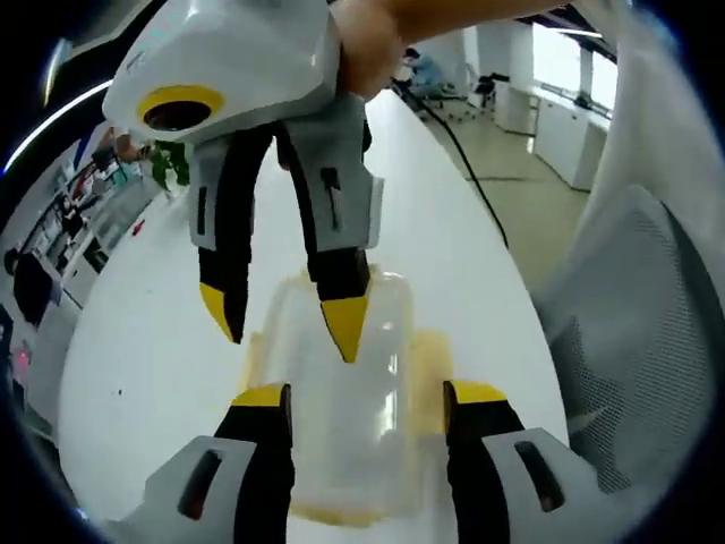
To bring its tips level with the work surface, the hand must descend 9 centimetres.
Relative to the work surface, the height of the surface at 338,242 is 14 centimetres.
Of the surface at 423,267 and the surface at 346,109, the surface at 423,267 is lower.
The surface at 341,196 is 16 centimetres above the work surface.
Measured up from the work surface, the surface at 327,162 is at 17 centimetres.
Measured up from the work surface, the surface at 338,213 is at 15 centimetres.
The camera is 21 centimetres above the work surface.
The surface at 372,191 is 16 centimetres above the work surface.
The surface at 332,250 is 14 centimetres above the work surface.
